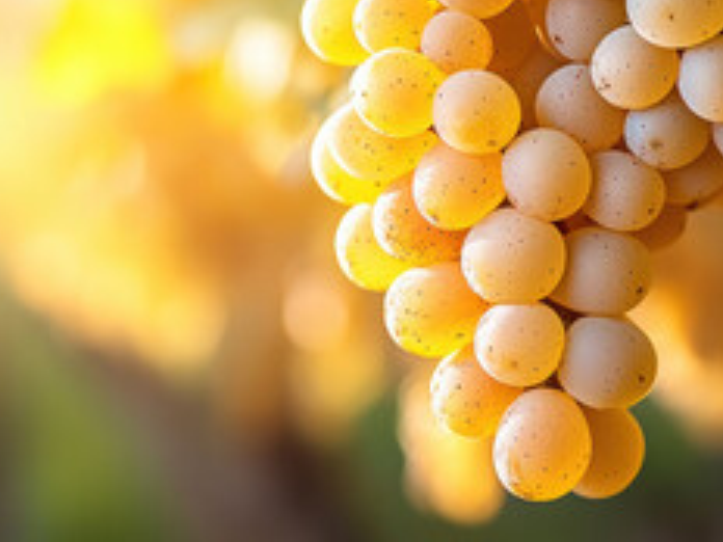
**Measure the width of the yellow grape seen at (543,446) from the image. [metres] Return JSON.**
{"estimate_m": 0.014}

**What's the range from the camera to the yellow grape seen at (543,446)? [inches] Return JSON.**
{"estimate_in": 13.3}

